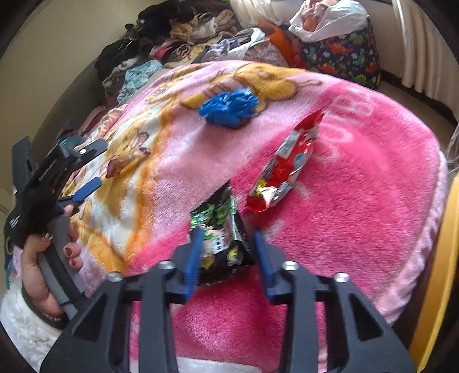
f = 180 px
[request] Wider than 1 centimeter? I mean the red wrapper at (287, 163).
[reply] yes
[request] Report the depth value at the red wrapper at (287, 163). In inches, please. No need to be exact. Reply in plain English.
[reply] The depth of the red wrapper at (287, 163) is 5 inches.
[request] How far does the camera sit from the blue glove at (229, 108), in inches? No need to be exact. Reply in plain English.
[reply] From the viewpoint of this photo, the blue glove at (229, 108) is 8 inches away.
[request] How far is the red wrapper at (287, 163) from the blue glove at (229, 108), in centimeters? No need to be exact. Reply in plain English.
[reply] From the red wrapper at (287, 163) to the blue glove at (229, 108) it is 11 centimeters.
